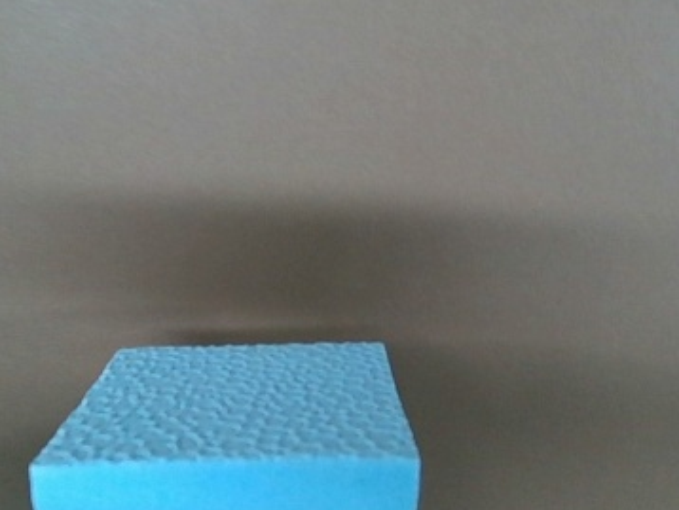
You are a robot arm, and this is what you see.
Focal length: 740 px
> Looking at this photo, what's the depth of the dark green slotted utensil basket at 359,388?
Dark green slotted utensil basket not found.
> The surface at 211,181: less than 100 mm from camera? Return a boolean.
False
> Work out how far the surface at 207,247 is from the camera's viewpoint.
202 mm.
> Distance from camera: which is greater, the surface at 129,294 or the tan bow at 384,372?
Not in frame.
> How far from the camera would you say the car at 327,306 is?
No car visible.
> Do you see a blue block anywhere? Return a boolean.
True
